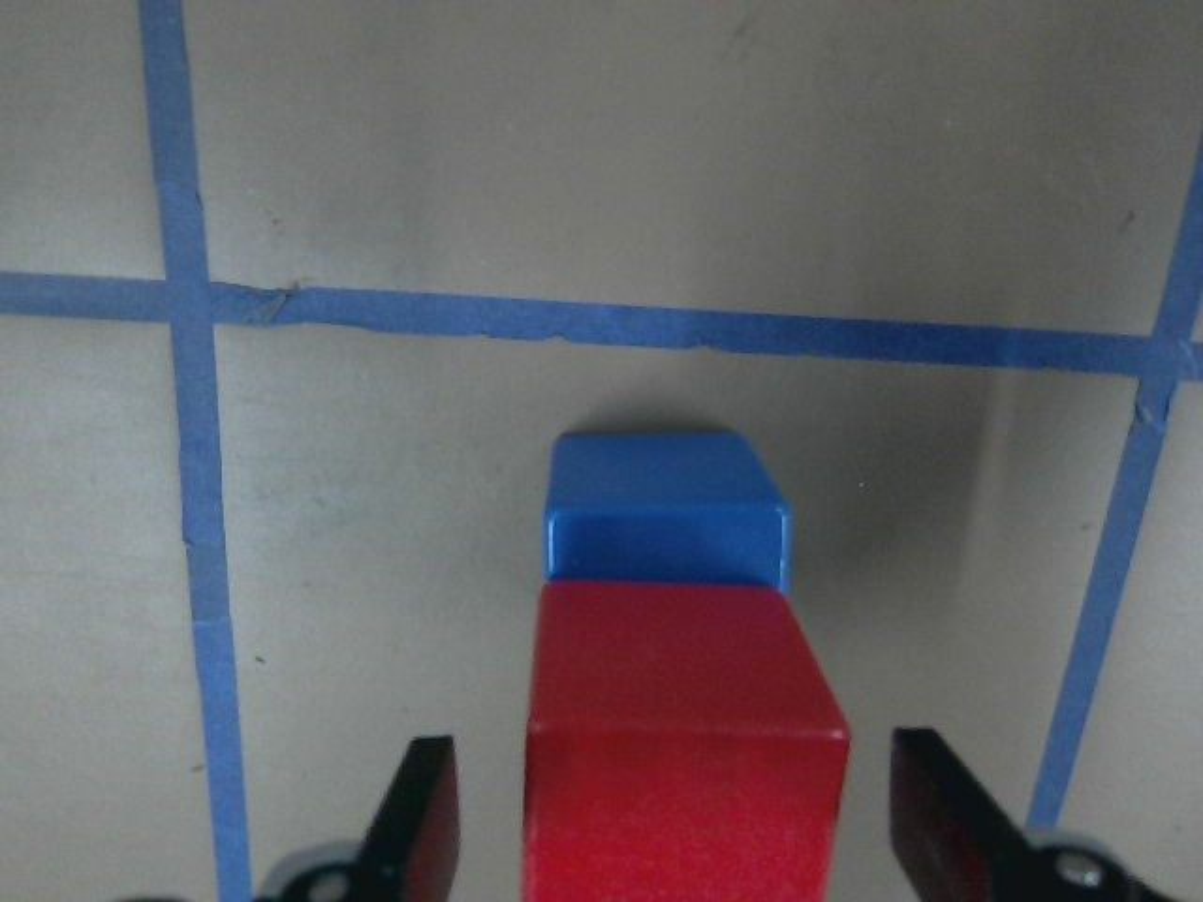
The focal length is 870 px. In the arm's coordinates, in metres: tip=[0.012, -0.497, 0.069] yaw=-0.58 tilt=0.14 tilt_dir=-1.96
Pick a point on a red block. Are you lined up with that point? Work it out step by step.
Red block: pixel (687, 731)
Spot straight below the gripper: (669, 765)
Offset right in the picture ≈ 0.000 m
Offset up in the picture ≈ 0.022 m
Picture right, in the arm's axes = (cos(yaw), sin(yaw)) = (cos(-0.58), sin(-0.58)) = (0.836, -0.548)
Picture up, in the arm's axes = (-sin(yaw), cos(yaw)) = (0.548, 0.836)
Move = offset right × picture right + offset up × picture up = 0.000 × (0.836, -0.548) + 0.022 × (0.548, 0.836) = (0.012, 0.018) m
New position = tip + move = (0.012, -0.497) + (0.012, 0.018) = (0.024, -0.479) m
Length of the move = √(0.012² + 0.018²) = 0.022 m
Lined up (within 0.02 m)? 0.022 ≥ 0.02, so no
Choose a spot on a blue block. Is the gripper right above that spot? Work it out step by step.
Blue block: pixel (645, 508)
Spot straight below the gripper: (669, 765)
Offset right in the picture ≈ -0.003 m
Offset up in the picture ≈ 0.042 m
Picture right, in the arm's axes = (cos(yaw), sin(yaw)) = (cos(-0.58), sin(-0.58)) = (0.836, -0.548)
Picture up, in the arm's axes = (-sin(yaw), cos(yaw)) = (0.548, 0.836)
Move = offset right × picture right + offset up × picture up = -0.003 × (0.836, -0.548) + 0.042 × (0.548, 0.836) = (0.021, 0.037) m
New position = tip + move = (0.012, -0.497) + (0.021, 0.037) = (0.033, -0.460) m
Length of the move = √(0.021² + 0.037²) = 0.043 m
Lined up (within 0.02 m)? 0.043 ≥ 0.02, so no
